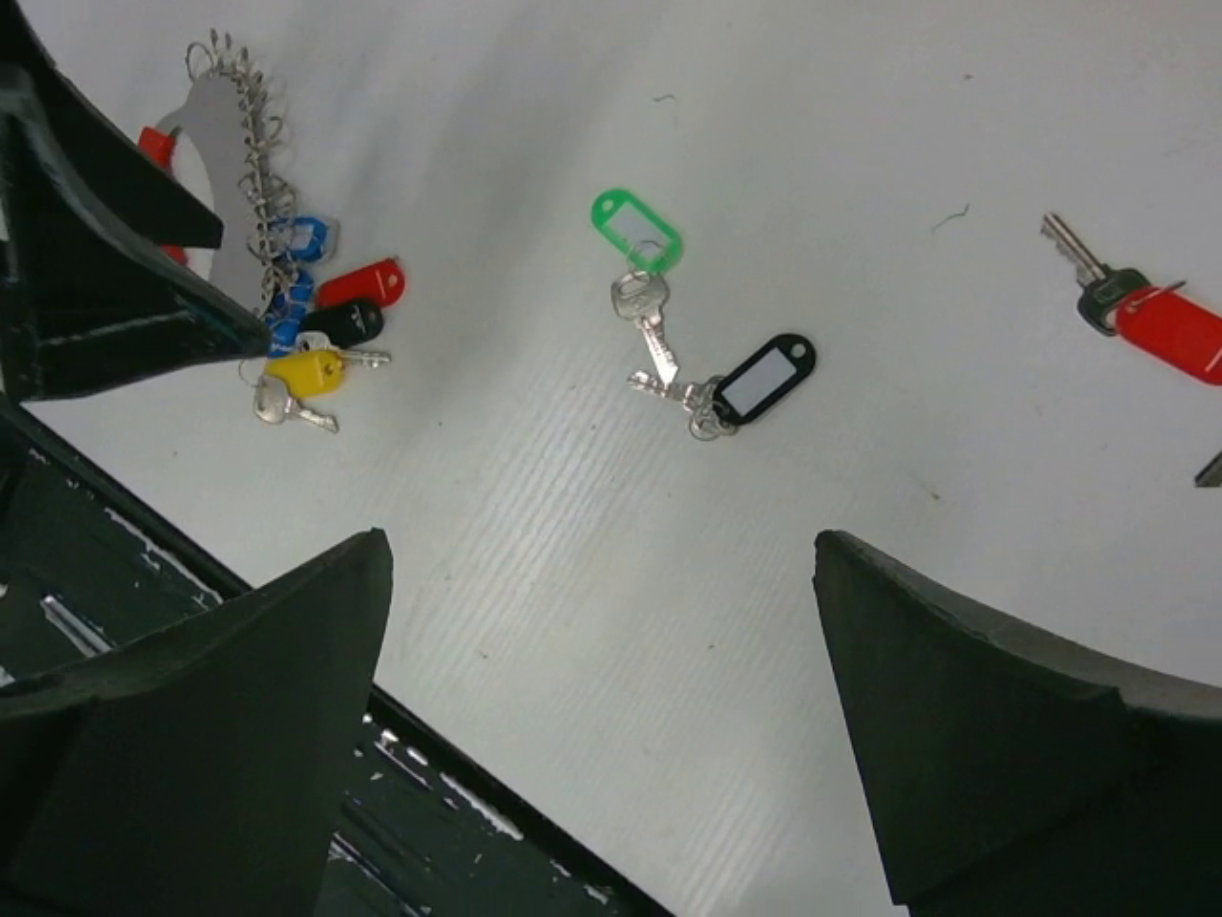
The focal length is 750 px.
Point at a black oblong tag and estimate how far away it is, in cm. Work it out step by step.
Location: (778, 367)
Edges: (718, 417), (810, 342)
Span in the image = sqrt((810 - 718)**2 + (417 - 342)**2) = 119 px
Actual span ~ 4.9 cm
Depth = focal length * actual span / span in the image = 750 * 4.9 / 119 = 30.9 cm
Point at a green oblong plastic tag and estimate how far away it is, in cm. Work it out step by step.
Location: (625, 220)
Edges: (619, 248), (654, 213)
Span in the image = sqrt((654 - 619)**2 + (248 - 213)**2) = 49 px
Actual span ~ 2.2 cm
Depth = focal length * actual span / span in the image = 750 * 2.2 / 49 = 33.7 cm
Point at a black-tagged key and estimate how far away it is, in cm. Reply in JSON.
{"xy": [354, 323], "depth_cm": 36.7}
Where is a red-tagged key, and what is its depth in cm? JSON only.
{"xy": [379, 281], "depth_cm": 36.7}
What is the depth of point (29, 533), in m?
0.422
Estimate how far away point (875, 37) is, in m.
0.309
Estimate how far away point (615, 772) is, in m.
0.321
